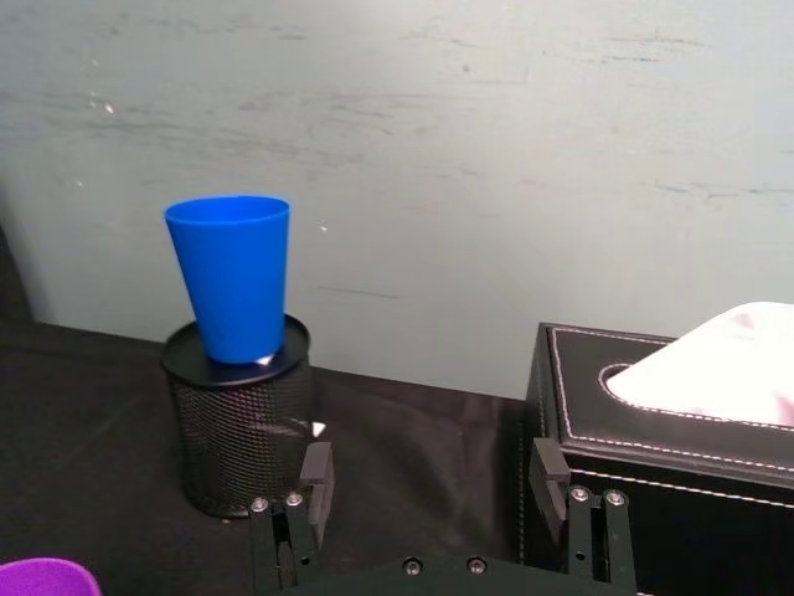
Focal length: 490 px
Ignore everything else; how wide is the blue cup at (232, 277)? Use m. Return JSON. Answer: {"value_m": 0.052}
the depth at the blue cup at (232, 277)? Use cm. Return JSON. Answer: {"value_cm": 24.0}
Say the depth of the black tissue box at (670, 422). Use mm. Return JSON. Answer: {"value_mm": 240}
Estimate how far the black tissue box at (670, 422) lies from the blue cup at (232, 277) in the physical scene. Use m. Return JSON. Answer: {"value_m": 0.228}
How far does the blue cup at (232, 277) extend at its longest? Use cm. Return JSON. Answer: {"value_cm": 9.5}
